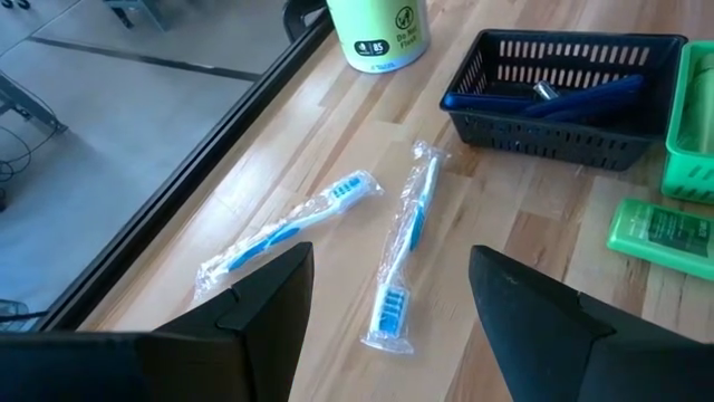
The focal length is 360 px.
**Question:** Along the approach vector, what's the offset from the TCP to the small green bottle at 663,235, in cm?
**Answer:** roughly 11.0 cm

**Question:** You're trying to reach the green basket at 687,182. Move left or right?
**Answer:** right

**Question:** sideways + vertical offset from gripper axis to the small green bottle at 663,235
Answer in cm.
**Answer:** 18.1 cm to the right, 4.0 cm down

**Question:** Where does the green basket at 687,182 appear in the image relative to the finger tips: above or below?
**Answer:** above

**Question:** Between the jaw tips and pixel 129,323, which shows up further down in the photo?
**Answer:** pixel 129,323

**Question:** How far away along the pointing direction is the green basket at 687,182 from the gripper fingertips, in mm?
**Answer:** roughly 133 mm

